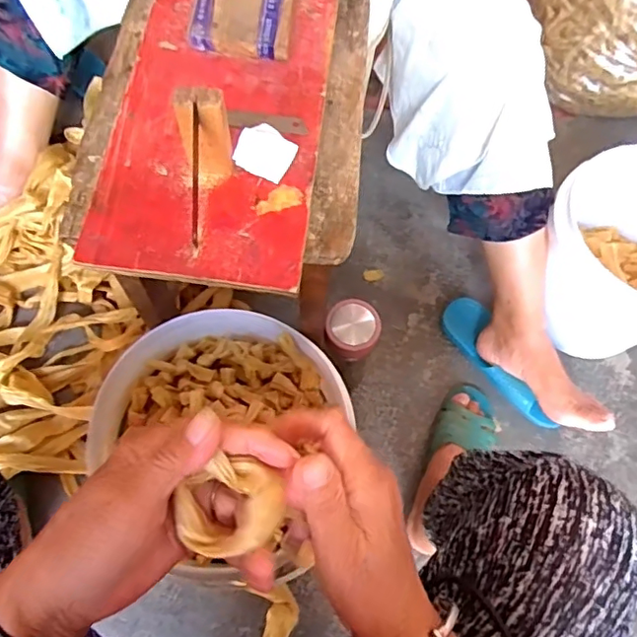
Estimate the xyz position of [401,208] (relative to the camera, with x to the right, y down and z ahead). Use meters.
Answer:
(0.142, -0.188, 0.962)

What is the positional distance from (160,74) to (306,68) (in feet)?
0.414

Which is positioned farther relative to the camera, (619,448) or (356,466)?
(619,448)

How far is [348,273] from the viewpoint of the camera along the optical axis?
2.937 feet

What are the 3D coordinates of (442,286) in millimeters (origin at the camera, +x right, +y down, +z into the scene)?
(199, -51, 905)

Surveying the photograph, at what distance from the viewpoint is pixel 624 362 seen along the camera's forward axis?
86.8 cm

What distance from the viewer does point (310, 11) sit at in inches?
20.30

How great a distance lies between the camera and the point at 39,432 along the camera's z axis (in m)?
0.739

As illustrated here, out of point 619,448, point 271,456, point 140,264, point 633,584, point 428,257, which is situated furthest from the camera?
point 428,257

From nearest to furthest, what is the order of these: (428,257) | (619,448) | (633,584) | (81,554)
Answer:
(81,554) < (633,584) < (619,448) < (428,257)

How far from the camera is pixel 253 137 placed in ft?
1.445

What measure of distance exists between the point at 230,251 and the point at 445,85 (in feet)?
1.502

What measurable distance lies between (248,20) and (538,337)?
53.7 centimetres

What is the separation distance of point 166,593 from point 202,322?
36.4 centimetres

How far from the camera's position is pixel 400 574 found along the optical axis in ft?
0.923

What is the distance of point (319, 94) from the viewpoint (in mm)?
481

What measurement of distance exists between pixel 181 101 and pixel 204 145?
0.132 feet

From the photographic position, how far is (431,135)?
2.611 ft

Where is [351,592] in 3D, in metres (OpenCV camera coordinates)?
(0.016, 0.131, 0.270)

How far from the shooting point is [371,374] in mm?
847

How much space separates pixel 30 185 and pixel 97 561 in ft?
2.365

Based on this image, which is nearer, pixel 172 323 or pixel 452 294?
pixel 172 323

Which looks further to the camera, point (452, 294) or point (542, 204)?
point (452, 294)
